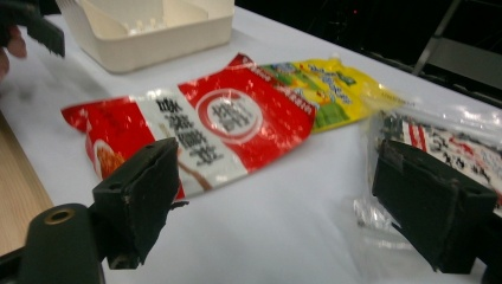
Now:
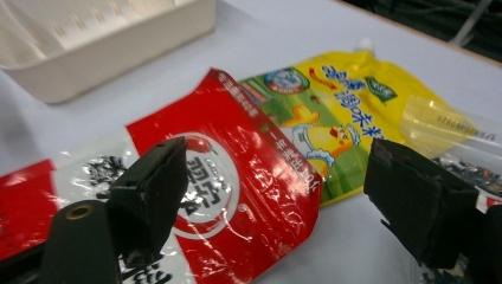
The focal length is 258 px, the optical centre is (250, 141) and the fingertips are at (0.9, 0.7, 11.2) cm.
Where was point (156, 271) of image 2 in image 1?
[213, 153]
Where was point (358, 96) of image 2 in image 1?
[332, 78]
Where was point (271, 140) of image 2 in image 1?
[282, 92]
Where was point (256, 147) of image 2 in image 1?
[272, 96]
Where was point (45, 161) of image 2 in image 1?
[126, 96]
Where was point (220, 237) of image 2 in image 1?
[250, 142]
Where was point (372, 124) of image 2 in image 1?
[342, 93]
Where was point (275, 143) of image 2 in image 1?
[284, 94]
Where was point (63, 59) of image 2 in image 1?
[135, 40]
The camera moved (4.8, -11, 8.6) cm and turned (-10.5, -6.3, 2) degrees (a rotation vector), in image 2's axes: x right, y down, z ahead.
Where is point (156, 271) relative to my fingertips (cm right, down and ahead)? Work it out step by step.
In image 1: (213, 153)
Lens distortion: small
Corrected for the turn = (213, 153) rotated by (10.5, 6.3, -2) degrees = (241, 106)
Shift in y = 106 - 271 = -165 px
Pixels from centre = 106 - 141 = -35 px
Depth = (focal length * move down - pixels from centre * move ahead) / shift = (258 * (-11) - (-35) * 8.6) / (-165) = (-2838 - (-301)) / (-165) = -2537 / (-165) = 15.4 cm
Right of the camera = (x - centre x) * depth / focal length = (156 - 250) * 15.4 / 258 = -5.6 cm
Down from the camera = (y - centre y) * depth / focal length = (271 - 141) * 15.4 / 258 = 7.8 cm
Offset = (right, down, depth) - fingertips = (-5.6, 7.8, 15.4) - (0.9, 0.7, 11.2) = (-6.5, 7.1, 4.2) cm
Between the fingers? no
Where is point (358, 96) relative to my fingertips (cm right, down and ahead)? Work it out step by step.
In image 1: (332, 78)
Lens distortion: small
Corrected for the turn = (332, 78) rotated by (10.5, 6.3, -2) degrees = (368, 17)
Shift in y = 17 - 96 = -79 px
Pixels from centre = 17 - 141 = -124 px
Depth = (focal length * move down - pixels from centre * move ahead) / shift = (258 * (-11) - (-124) * 8.6) / (-79) = (-2838 - (-1066.4)) / (-79) = -1771.6 / (-79) = 22.4 cm
Right of the camera = (x - centre x) * depth / focal length = (358 - 250) * 22.4 / 258 = 9.4 cm
Down from the camera = (y - centre y) * depth / focal length = (96 - 141) * 22.4 / 258 = -3.9 cm
Offset = (right, down, depth) - fingertips = (9.4, -3.9, 22.4) - (0.9, 0.7, 11.2) = (8.5, -4.6, 11.2) cm
Between the fingers? no
